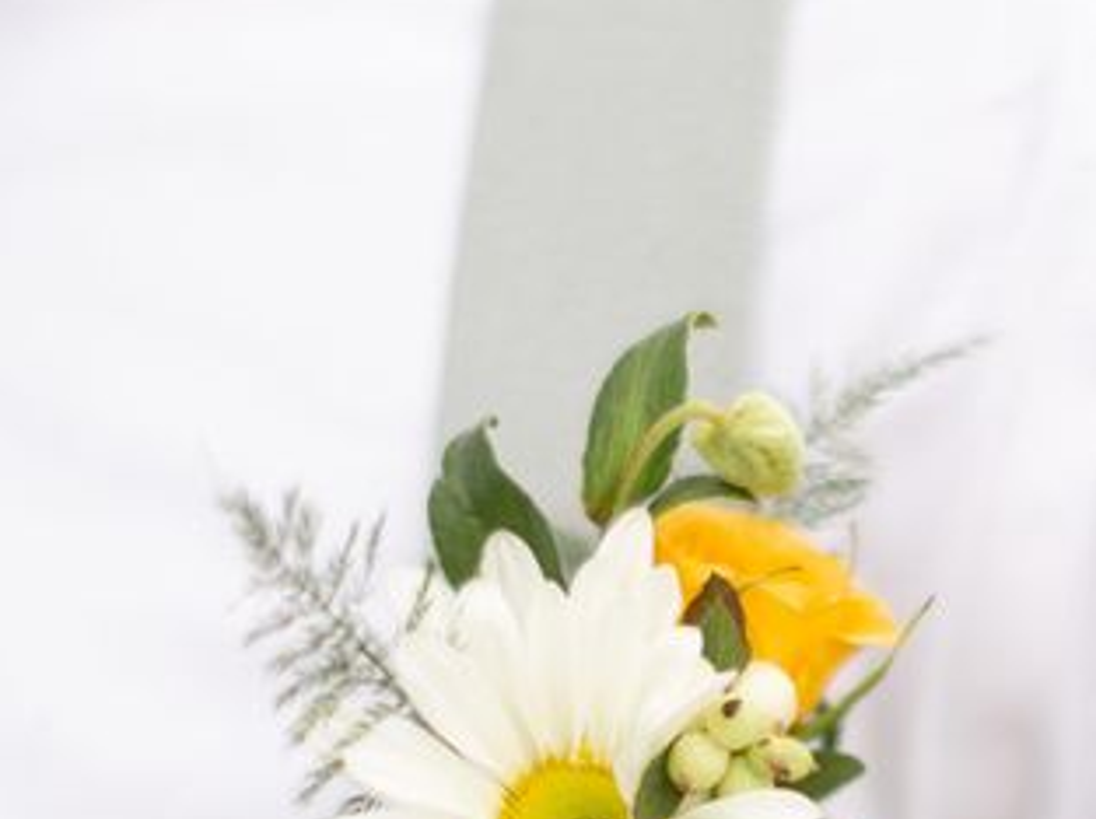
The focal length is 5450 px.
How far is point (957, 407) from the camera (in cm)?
76.1
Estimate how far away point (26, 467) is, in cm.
74.2
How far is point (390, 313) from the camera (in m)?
0.746
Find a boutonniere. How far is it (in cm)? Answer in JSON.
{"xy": [593, 733], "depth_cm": 66.3}
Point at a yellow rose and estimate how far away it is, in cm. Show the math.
Location: (779, 589)
Edges: (667, 512), (863, 649)
Size in pixels = sqrt((863 - 667)^2 + (649 - 512)^2) = 239 px
Real size: about 3.0 cm
Distance = focal length * real size / size in pixels = 5450 * 3.0 / 239 = 68.4 cm
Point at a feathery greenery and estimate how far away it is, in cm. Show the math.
Location: (316, 624)
Edges: (288, 488), (334, 778)
Size in pixels = sqrt((334 - 288)^2 + (778 - 488)^2) = 294 px
Real size: about 3.8 cm
Distance = focal length * real size / size in pixels = 5450 * 3.8 / 294 = 70.4 cm
